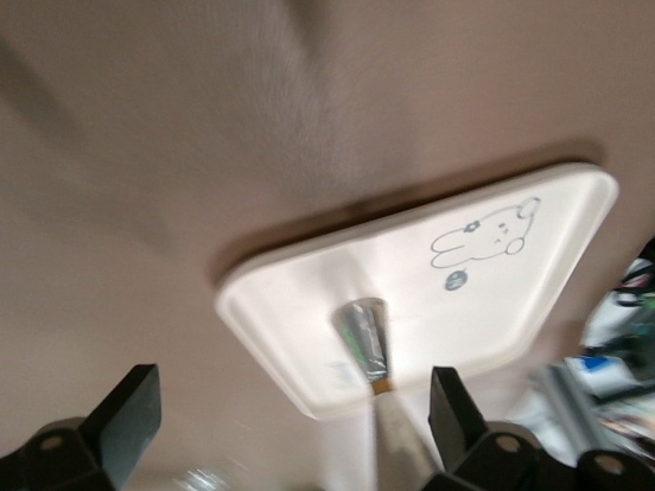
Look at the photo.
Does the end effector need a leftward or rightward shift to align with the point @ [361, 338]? Right.
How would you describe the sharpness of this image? The image is noticeably blurred in places, particularly toward the edges.
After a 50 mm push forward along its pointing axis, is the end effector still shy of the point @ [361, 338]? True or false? True.
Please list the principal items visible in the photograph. Tray with animal drawing, brush-like utensil, gripper jaws, assorted clutter
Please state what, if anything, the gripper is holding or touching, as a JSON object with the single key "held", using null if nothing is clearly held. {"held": null}
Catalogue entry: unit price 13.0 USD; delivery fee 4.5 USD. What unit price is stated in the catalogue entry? 13.0 USD
